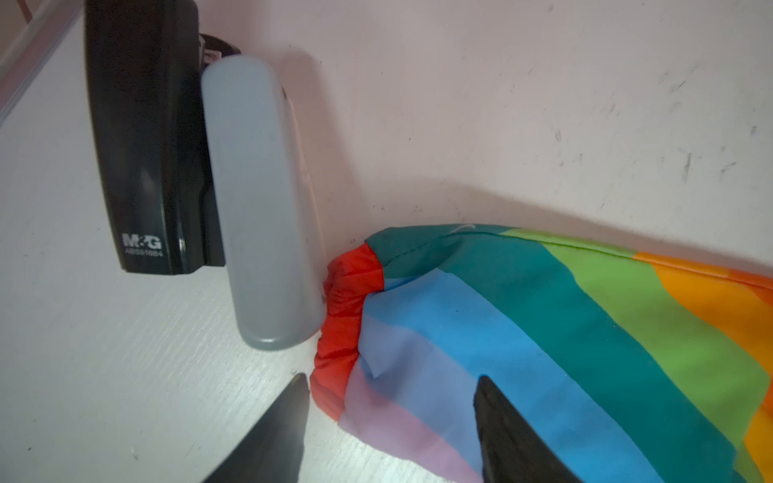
A time-of-flight sensor at the camera times light round trips. Which gives the longer round trip: the rainbow sleeve at pixel (544, 335) or the black stapler at pixel (146, 146)?
the rainbow sleeve
Consider two claims. First: the rainbow sleeve at pixel (544, 335) is farther from the lens than the black stapler at pixel (146, 146). Second: the black stapler at pixel (146, 146) is farther from the lens than the rainbow sleeve at pixel (544, 335). Which one is correct, the second claim or the first claim?
the first claim
If the rainbow sleeve at pixel (544, 335) should be pushed away from the black stapler at pixel (146, 146), do the fingers go on its right or left side in the camera image?
left
Would tapping the black stapler at pixel (146, 146) from the right move it closer to the middle of the image?
no
